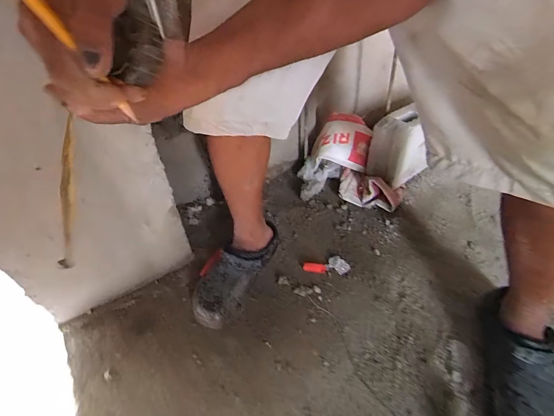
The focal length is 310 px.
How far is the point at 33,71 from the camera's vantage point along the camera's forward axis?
14.83 inches

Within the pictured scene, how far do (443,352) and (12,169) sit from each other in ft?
2.587

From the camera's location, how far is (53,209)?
1.601 ft

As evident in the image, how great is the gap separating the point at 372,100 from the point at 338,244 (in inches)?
20.50

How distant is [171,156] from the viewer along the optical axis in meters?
0.731

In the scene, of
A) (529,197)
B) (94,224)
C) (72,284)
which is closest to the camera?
(529,197)

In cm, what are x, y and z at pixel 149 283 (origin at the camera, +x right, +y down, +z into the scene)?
(-29.6, 17.5, 72.7)

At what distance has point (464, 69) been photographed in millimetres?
350

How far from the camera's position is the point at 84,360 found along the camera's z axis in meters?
0.615

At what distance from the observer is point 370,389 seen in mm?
567

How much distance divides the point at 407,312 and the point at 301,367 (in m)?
0.256

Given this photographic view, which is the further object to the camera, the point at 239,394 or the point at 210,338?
the point at 210,338

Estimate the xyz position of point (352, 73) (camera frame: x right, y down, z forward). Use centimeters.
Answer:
(25.1, -44.8, 104.9)

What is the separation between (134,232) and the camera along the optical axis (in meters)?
0.615

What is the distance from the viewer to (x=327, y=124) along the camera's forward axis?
91.7 centimetres

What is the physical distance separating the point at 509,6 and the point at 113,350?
0.801m

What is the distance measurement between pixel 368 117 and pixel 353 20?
2.643 feet

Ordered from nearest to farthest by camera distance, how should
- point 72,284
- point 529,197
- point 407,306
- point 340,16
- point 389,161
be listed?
1. point 340,16
2. point 529,197
3. point 72,284
4. point 407,306
5. point 389,161

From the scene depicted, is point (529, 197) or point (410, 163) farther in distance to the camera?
point (410, 163)

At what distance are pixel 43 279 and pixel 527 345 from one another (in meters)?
0.836

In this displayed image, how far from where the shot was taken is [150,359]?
0.613 m

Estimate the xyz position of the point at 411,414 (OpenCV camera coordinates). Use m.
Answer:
(0.230, 0.353, 0.537)

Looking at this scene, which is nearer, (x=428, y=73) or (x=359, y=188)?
(x=428, y=73)
